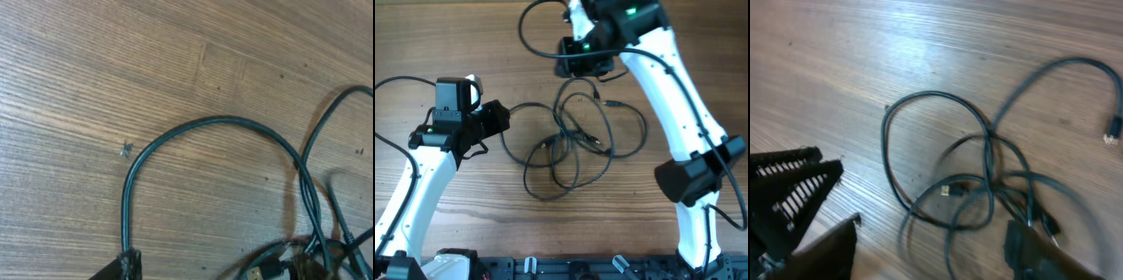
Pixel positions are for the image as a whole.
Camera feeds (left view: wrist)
Q1. Give the up/down error between the gripper's forward axis and the gold USB plug @ (259, 275), measured in the wrist camera view. Answer in cm.
A1. Down: 11.9cm.

Q2. Is the gripper to the left of the gold USB plug @ (259, 275) in the image? Answer yes or no.
A2. Yes.

Q3. how much further does the gripper need to advance to be level with the gold USB plug @ (259, 275)
Answer in cm.
A3. 10.5cm.

